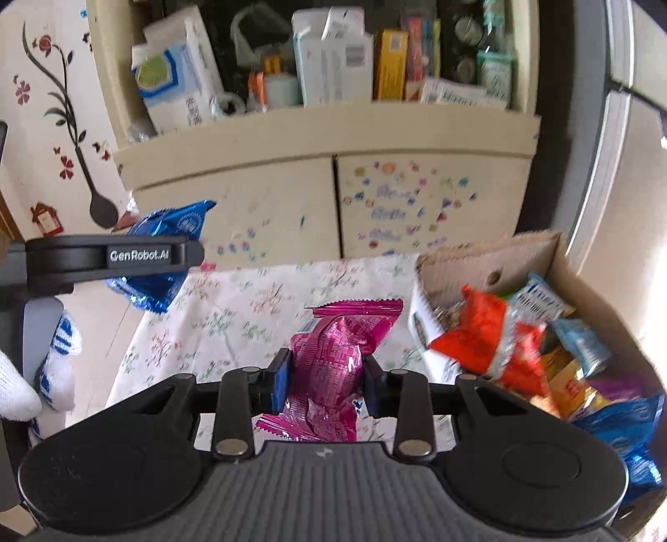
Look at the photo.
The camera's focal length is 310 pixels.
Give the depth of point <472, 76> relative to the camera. The depth is 32.1 cm.
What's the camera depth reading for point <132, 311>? It's about 81.2 cm away.
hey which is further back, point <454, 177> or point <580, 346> Point <454, 177>, it's more distant.
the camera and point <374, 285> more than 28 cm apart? Yep.
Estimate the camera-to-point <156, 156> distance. It's 31.4 cm away.
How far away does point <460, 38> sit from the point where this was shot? That's 29.0 cm.
